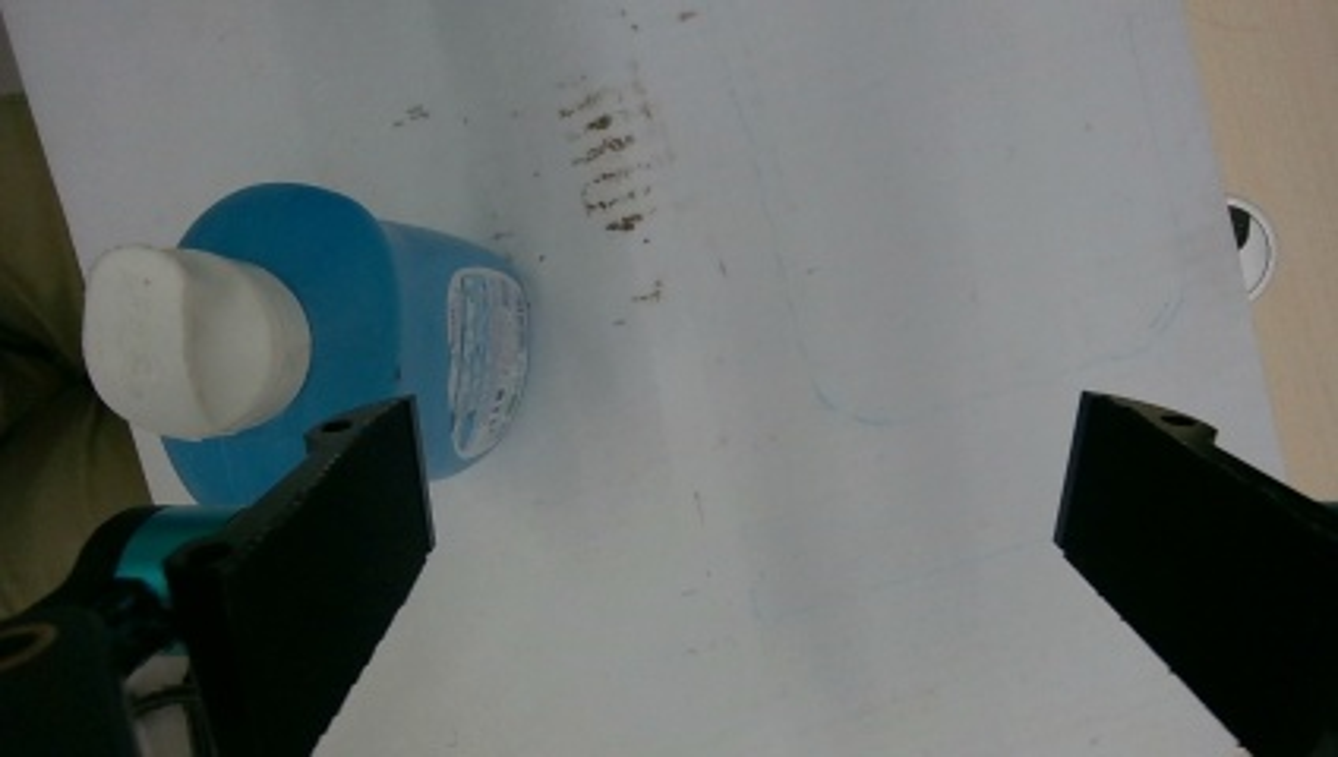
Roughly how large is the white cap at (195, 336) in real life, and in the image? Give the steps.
Physical span ≈ 3.1 cm
Edges: (189, 437), (201, 255)
Span in the image = √((201 - 189)² + (437 - 255)²) = 182 px
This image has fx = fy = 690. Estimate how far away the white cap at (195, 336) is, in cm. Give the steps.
Distance from the camera = focal length × physical span / span in the image = 690 × 3.1 / 182 = 11.8 cm
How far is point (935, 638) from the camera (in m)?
0.316
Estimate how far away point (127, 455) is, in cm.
45.2
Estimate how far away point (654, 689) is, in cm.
31.6
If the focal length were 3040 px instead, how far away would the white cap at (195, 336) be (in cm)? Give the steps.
Distance from the camera = focal length × physical span / span in the image = 3040 × 3.1 / 182 = 51.8 cm
